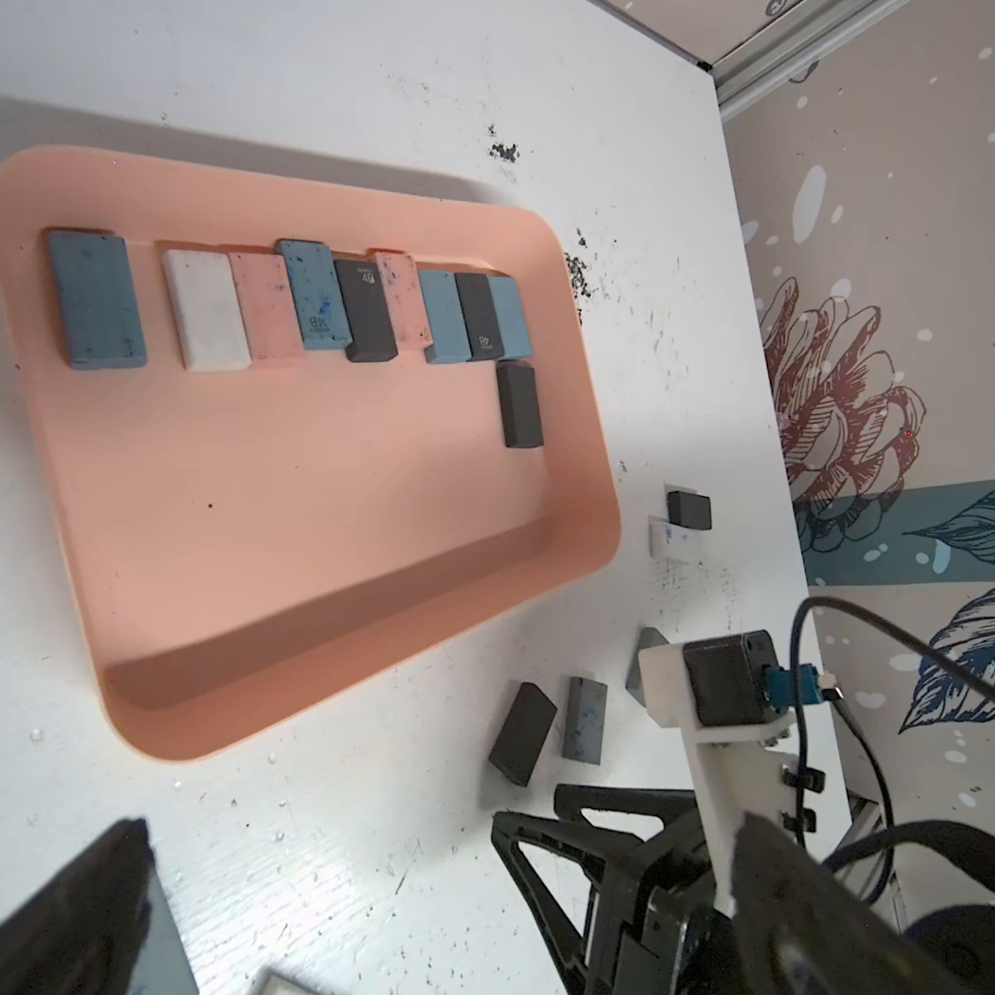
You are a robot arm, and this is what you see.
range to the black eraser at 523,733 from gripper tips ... 9.7 inches
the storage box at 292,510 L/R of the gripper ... left
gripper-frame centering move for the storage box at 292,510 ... left: 2.5 inches; down: 1.2 inches
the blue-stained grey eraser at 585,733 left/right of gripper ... right
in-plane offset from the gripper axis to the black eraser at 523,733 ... right: 1.8 inches; down: 6.5 inches
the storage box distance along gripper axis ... 6.7 inches
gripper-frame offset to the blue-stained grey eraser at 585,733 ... right: 3.5 inches; down: 7.3 inches; forward: 7.8 inches
